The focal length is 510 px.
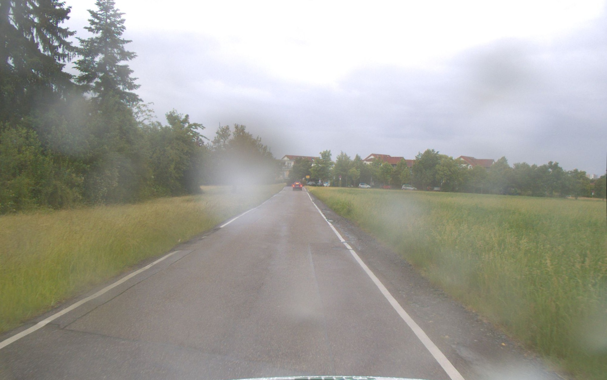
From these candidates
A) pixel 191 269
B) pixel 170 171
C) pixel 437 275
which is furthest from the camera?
pixel 170 171

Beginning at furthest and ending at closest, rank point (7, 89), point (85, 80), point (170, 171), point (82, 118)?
point (170, 171), point (85, 80), point (82, 118), point (7, 89)

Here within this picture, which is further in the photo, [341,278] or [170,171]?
[170,171]

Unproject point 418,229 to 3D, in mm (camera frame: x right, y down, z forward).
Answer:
(2684, 992, 12437)

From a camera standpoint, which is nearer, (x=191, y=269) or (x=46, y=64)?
(x=191, y=269)

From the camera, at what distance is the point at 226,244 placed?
1339 centimetres

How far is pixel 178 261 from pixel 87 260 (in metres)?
1.94

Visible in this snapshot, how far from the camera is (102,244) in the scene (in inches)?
406

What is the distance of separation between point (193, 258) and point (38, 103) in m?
25.4

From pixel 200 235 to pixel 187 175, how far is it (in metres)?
37.6

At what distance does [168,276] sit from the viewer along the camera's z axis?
860 cm

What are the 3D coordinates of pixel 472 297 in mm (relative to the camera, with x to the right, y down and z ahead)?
(2333, 1502, 7278)

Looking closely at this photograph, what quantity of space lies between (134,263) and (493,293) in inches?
278

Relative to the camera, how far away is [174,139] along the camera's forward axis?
157ft

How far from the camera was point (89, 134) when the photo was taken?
1155 inches

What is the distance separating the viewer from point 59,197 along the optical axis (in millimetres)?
26328

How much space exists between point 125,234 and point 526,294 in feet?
26.3

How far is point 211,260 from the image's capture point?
34.7 ft

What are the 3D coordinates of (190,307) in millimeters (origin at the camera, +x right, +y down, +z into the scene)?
(-1494, 1445, 6449)

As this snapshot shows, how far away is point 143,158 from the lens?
37.5 m

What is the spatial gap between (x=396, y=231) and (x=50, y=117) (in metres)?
21.9

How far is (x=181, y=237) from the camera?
49.1 feet

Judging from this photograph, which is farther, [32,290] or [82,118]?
[82,118]
